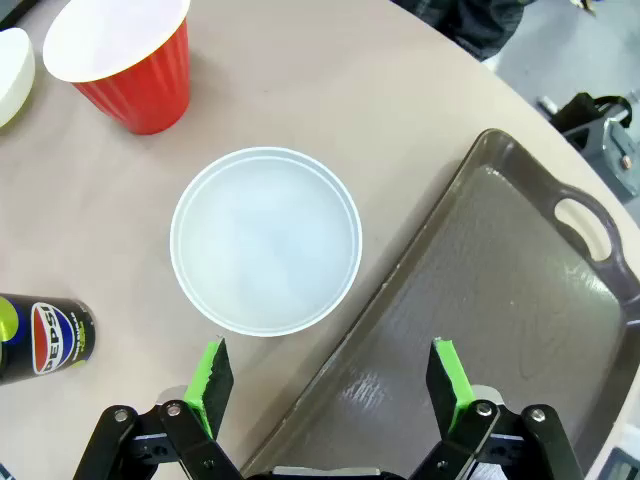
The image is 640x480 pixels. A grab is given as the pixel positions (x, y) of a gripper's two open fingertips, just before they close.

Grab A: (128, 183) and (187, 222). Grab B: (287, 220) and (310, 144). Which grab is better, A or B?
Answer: B

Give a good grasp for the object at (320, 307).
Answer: [[311, 239], [365, 231]]

